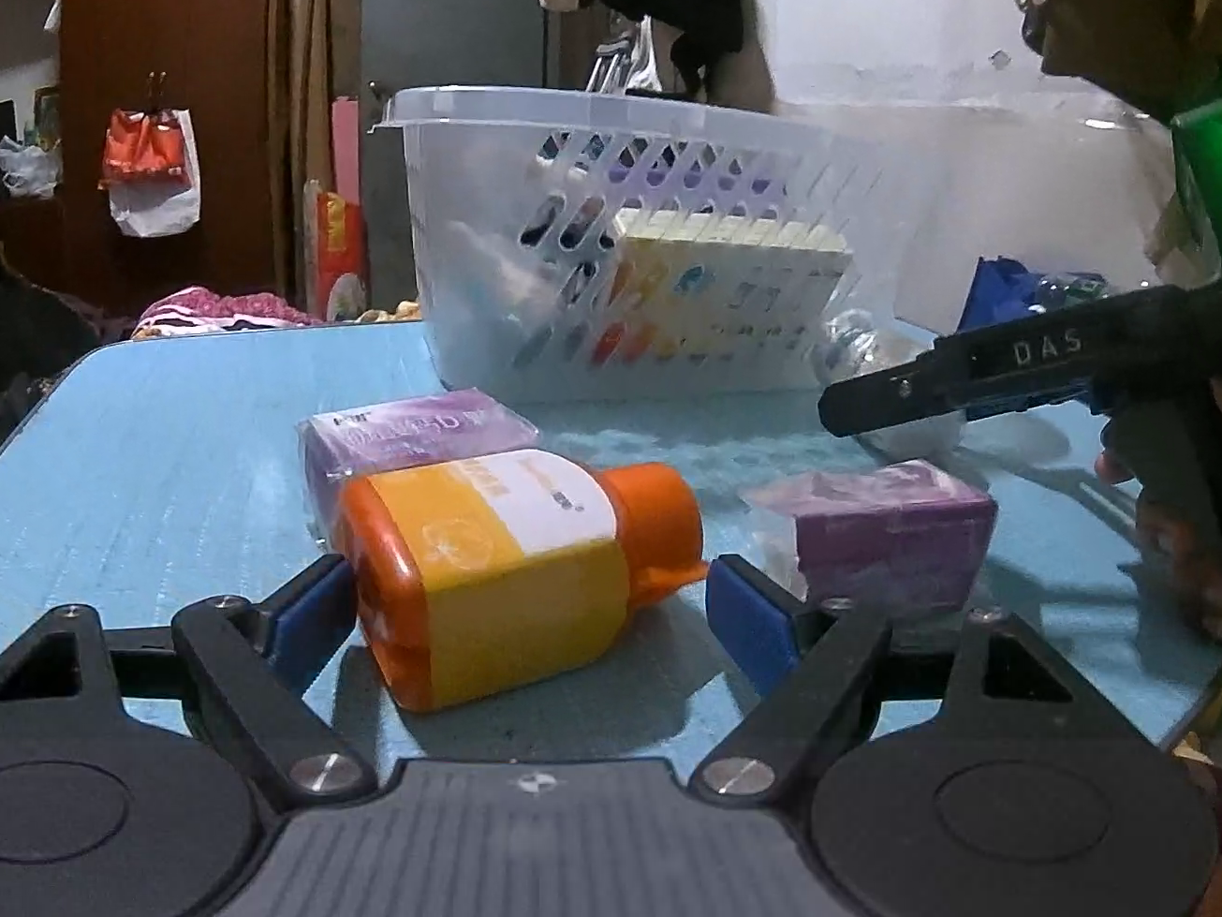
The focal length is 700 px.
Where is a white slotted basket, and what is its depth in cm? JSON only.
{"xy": [527, 184], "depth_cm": 25.5}
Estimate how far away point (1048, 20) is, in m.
0.439
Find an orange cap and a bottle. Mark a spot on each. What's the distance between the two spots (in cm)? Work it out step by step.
Orange cap: pixel (652, 496), depth ≈ 15.0 cm
Bottle: pixel (507, 569), depth ≈ 12.5 cm
Offset in the image plane ≈ 3.2 cm
Depth offset = 15.0 - 12.5 = 2.5 cm
Distance = sqrt(offset in the image plane^2 + depth offset^2) = sqrt(3.2^2 + 2.5^2) = 4.1 cm
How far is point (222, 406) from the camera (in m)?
0.286
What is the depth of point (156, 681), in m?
0.087
